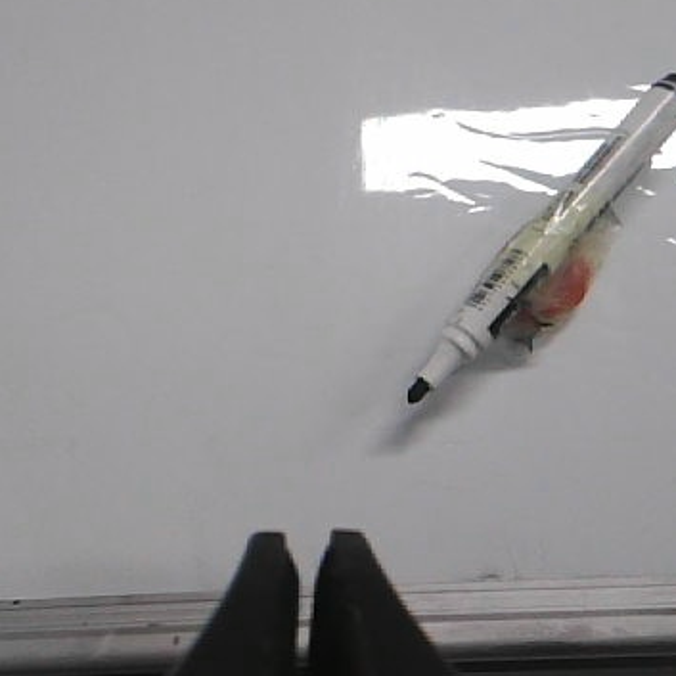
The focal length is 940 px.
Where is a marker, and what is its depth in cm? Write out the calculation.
Position in the image: (537, 253)
Edge pixels: (529, 223), (566, 256)
Span in the image = √((566 - 529)² + (256 - 223)²) = 50 px
Real span ≈ 1.5 cm
Distance from the camera = focal length × real span / span in the image = 940 × 1.5 / 50 = 28.2 cm
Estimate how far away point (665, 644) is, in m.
0.27
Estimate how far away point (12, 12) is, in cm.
34.4
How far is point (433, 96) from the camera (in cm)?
32.9
